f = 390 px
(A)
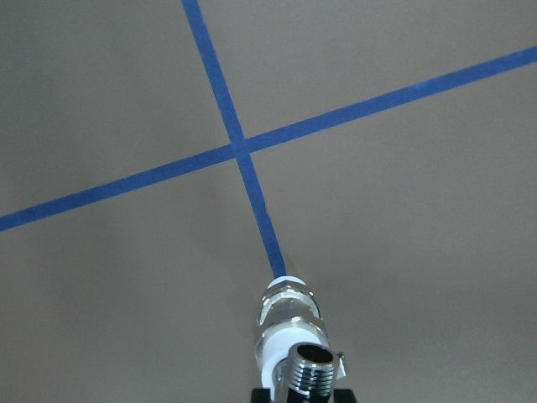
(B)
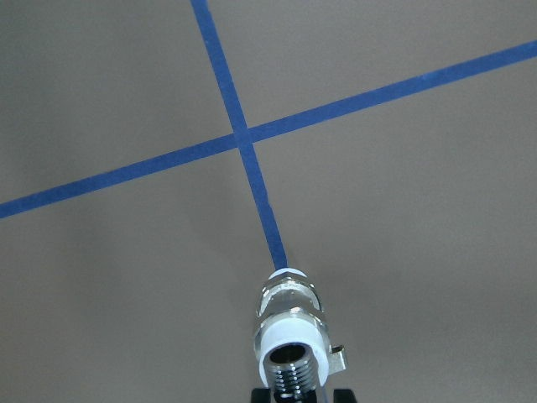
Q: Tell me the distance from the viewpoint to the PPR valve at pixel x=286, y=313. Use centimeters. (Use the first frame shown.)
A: 21.6 cm
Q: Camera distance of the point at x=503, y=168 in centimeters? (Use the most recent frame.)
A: 25.5 cm
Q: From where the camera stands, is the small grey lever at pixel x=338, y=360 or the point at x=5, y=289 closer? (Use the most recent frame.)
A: The small grey lever at pixel x=338, y=360
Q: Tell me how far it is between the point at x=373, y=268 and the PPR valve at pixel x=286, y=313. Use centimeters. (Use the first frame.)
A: 8.8 cm
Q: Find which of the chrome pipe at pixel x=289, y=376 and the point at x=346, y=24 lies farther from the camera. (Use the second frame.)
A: The point at x=346, y=24
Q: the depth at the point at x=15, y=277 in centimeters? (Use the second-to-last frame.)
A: 28.2 cm
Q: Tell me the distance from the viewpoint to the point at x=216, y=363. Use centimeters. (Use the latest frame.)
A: 28.7 cm
